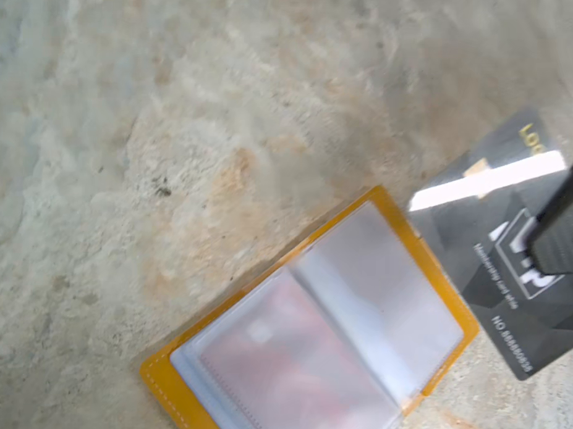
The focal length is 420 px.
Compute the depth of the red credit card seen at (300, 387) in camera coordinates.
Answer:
192 mm
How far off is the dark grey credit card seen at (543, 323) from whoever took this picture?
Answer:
143 mm
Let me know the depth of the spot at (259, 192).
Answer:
240 mm
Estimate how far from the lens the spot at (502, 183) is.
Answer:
138 mm
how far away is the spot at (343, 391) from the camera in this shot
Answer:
194 mm
